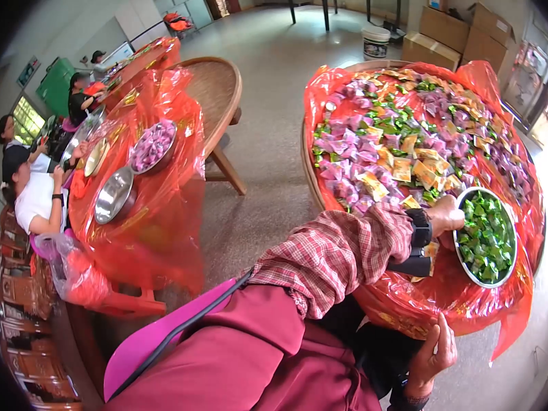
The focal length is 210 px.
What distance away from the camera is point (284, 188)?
116.9 cm

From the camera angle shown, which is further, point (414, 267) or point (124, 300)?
point (124, 300)

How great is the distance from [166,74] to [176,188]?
27.86 inches

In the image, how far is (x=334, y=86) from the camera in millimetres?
507

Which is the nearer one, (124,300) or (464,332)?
(464,332)

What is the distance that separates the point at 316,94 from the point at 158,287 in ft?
3.809

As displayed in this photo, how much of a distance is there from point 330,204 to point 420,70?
2.244 ft

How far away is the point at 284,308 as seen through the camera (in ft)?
0.550

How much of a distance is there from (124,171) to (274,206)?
2.514 ft

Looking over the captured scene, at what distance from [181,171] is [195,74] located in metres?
0.715

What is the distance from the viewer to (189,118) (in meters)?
0.692

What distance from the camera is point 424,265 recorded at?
238 mm

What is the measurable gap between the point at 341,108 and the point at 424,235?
0.420 meters

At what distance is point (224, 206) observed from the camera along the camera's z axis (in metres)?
1.207

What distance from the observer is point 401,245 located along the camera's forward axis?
0.672ft

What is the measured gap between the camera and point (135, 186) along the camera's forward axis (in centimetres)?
60.4

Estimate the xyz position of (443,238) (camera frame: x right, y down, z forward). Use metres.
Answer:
(0.318, 0.063, 0.298)

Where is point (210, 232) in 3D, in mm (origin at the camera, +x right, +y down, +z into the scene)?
(-362, 153, 1148)

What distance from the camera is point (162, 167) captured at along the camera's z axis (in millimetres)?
604

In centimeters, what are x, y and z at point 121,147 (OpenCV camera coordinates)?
(-69.2, -25.8, 73.6)
